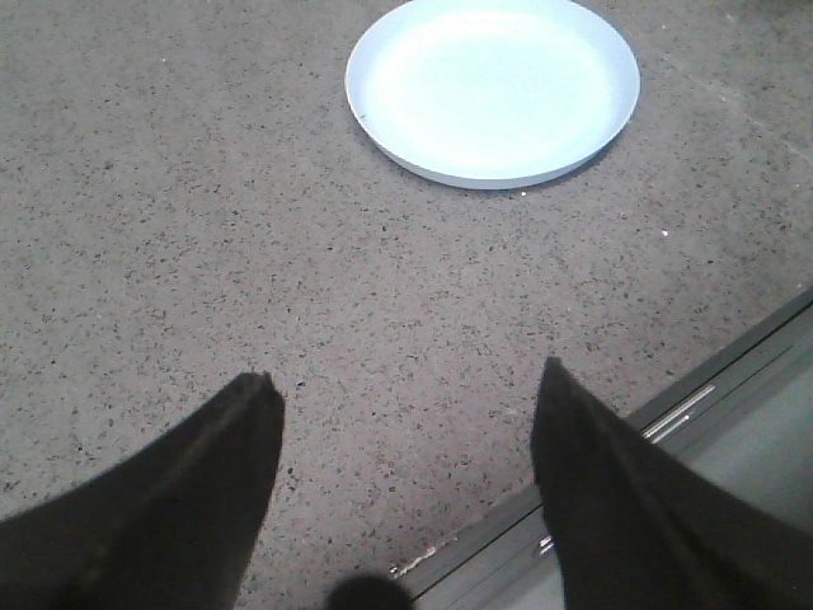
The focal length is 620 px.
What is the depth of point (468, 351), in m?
0.310
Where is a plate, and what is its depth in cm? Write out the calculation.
Location: (480, 94)
Opposite edges: (347, 94), (638, 94)
Size in pixels = 638 - 347 = 291 px
Physical size ~ 17.9 cm
Distance from the camera = focal length * physical size / size in pixels = 620 * 17.9 / 291 = 38.1 cm
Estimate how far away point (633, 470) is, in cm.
8.3
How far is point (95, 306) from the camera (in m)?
0.335
